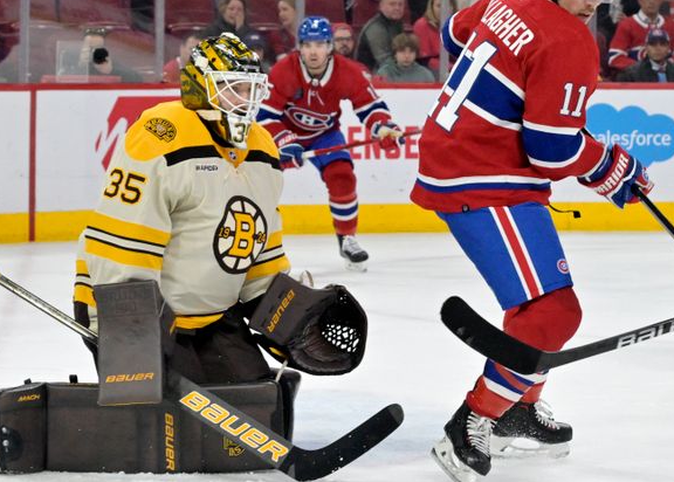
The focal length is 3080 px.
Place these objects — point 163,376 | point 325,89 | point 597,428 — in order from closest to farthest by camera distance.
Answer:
point 163,376, point 597,428, point 325,89

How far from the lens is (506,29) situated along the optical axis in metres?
6.37

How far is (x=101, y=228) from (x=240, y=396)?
19.1 inches

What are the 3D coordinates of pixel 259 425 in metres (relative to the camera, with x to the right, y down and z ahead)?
(-0.16, 0.38, 6.36)

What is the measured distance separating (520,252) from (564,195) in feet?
32.7

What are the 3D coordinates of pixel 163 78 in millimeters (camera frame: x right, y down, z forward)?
(-897, -837, 15907)

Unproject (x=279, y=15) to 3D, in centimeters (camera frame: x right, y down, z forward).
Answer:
(-31, -120, 1639)

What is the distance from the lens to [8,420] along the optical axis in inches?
254

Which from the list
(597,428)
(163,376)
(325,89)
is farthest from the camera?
(325,89)

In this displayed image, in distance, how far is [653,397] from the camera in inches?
334

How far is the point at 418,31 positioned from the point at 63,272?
13.8ft

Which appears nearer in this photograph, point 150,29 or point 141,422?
point 141,422

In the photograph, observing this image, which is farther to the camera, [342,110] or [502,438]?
[342,110]

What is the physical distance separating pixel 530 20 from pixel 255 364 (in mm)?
1169

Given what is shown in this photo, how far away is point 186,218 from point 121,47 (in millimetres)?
9248

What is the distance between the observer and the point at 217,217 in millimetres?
6693

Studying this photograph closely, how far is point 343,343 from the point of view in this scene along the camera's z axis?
7047 millimetres

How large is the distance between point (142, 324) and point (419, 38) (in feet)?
34.8

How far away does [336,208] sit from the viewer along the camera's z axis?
14086 millimetres

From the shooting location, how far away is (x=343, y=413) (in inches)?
315

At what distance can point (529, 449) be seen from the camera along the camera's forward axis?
7.11 m

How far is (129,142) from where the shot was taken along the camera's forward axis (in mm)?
6602
